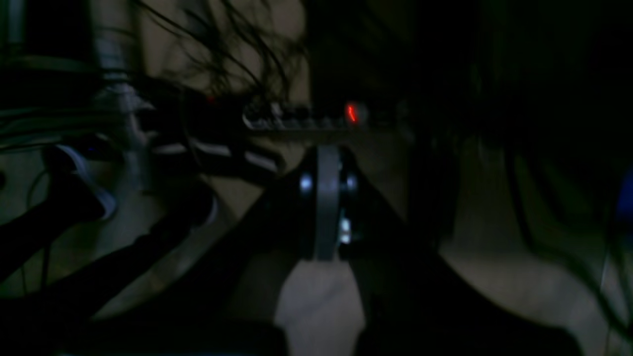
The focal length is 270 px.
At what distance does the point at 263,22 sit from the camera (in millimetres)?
213

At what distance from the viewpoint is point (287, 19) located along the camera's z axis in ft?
0.680
